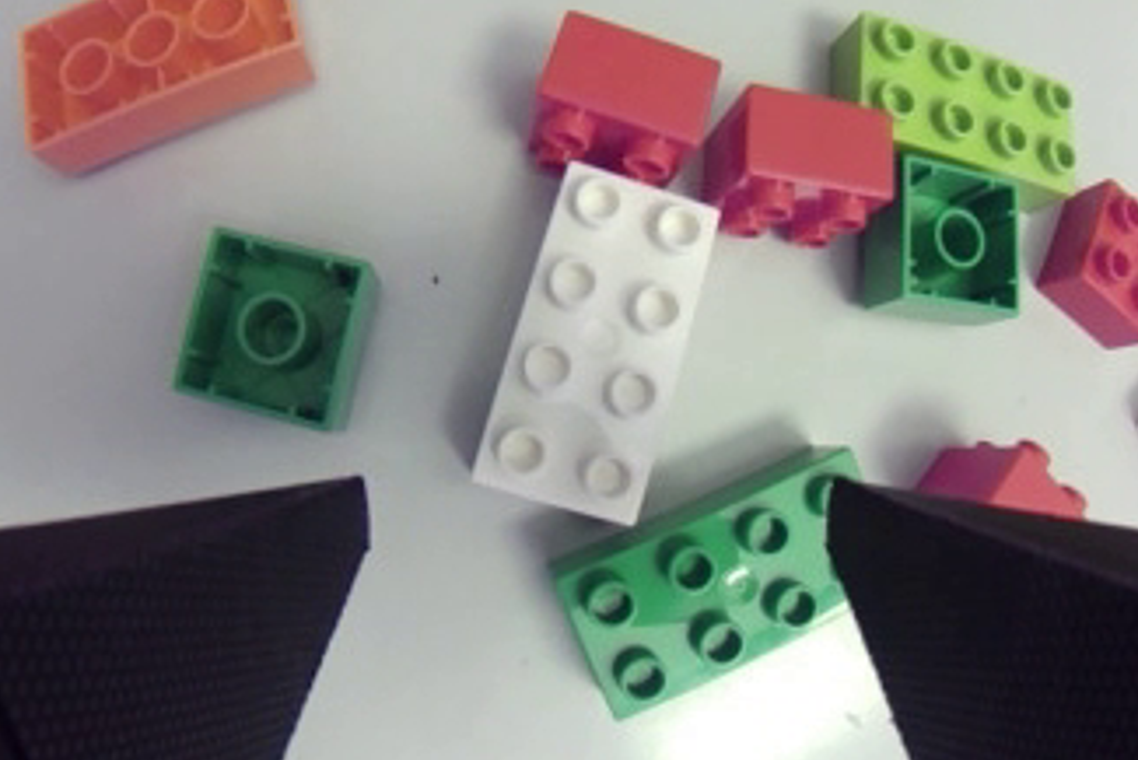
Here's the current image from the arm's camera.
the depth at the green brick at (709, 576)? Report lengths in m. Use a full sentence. In this image, the depth of the green brick at (709, 576) is roughly 0.139m.
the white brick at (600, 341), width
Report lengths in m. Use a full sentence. The span of the white brick at (600, 341) from edge to edge is 0.030m.
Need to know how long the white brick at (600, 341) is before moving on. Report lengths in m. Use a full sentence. The real-world length of the white brick at (600, 341) comes to approximately 0.063m.
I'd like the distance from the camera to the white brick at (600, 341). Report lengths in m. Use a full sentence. The camera sees the white brick at (600, 341) at a depth of 0.146m.
